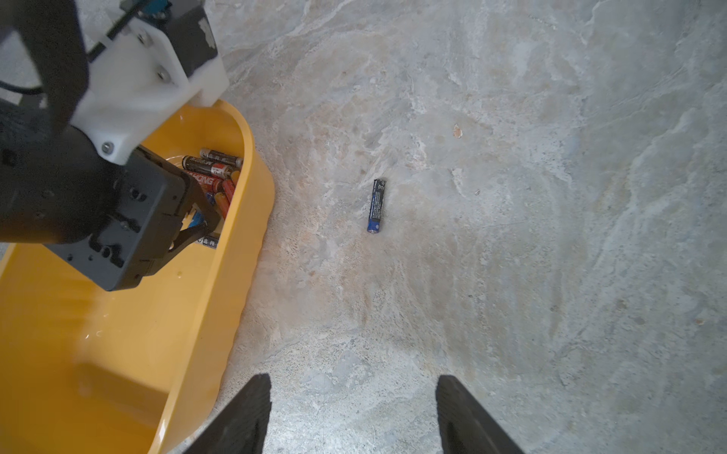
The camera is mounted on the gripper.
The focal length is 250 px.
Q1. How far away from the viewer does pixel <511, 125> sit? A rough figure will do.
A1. about 9 inches

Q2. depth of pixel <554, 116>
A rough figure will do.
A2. about 8 inches

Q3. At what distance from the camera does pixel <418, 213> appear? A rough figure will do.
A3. about 8 inches

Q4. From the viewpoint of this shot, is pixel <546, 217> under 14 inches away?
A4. yes

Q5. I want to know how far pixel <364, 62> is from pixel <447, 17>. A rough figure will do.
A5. about 4 inches

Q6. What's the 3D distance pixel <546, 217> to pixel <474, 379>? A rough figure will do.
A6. about 5 inches

